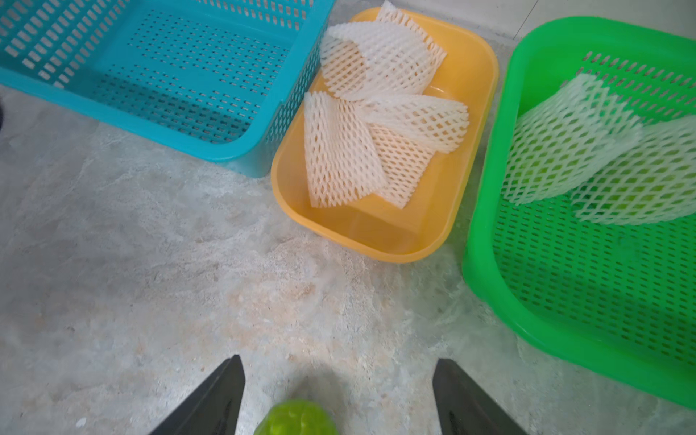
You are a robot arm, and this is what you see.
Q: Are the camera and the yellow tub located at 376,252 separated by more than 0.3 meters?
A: No.
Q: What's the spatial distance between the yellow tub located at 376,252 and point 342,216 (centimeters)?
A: 8.1
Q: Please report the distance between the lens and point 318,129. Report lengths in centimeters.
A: 23.0
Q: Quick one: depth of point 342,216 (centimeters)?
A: 26.8
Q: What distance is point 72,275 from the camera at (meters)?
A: 0.264
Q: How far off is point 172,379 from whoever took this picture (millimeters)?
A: 237
